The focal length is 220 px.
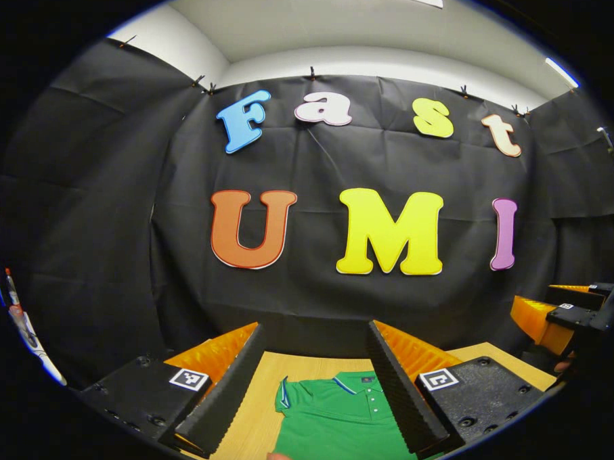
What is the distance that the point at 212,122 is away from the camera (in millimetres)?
832

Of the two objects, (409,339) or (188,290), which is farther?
(188,290)

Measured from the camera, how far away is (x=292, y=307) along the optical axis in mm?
617

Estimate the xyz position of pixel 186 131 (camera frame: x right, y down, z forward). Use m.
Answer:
(-0.558, -0.516, 0.787)

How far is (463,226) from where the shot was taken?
0.564 meters

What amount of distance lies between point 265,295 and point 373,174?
55.9 cm

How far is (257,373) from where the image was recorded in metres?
0.457

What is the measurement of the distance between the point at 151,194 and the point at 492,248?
4.064 ft

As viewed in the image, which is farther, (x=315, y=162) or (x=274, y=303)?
(x=315, y=162)

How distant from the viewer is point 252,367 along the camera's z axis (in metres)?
0.105

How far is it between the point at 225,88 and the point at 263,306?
121.7 centimetres

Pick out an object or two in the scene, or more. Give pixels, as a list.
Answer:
- bottle (11, 289)
- wooden table (255, 412)
- green polo shirt (338, 423)

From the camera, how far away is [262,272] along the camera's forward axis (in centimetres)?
64.9

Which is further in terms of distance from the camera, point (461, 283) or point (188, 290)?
point (188, 290)

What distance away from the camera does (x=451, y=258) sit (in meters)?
0.558

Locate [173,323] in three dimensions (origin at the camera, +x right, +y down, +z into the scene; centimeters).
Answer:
(-52.0, 39.9, 64.3)

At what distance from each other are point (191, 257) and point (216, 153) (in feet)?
1.575

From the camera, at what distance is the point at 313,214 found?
26.46 inches
